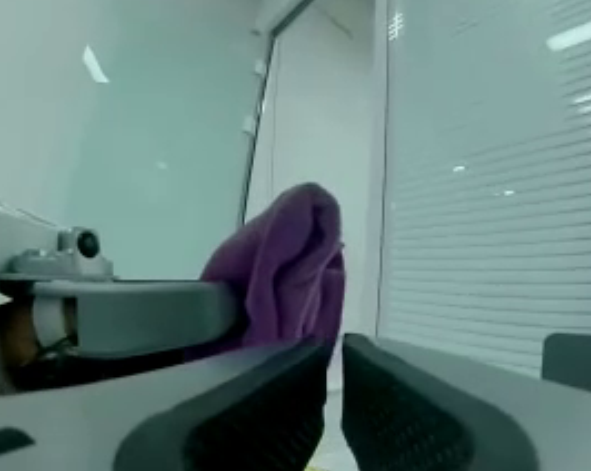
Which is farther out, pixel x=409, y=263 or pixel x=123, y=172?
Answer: pixel x=123, y=172
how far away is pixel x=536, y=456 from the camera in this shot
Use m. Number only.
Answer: 0.05
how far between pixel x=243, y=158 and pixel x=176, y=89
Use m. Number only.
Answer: 0.47
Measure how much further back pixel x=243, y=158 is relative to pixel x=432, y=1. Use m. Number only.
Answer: 0.90
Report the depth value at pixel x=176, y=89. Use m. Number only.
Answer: 1.47
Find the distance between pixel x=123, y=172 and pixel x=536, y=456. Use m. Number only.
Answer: 1.58
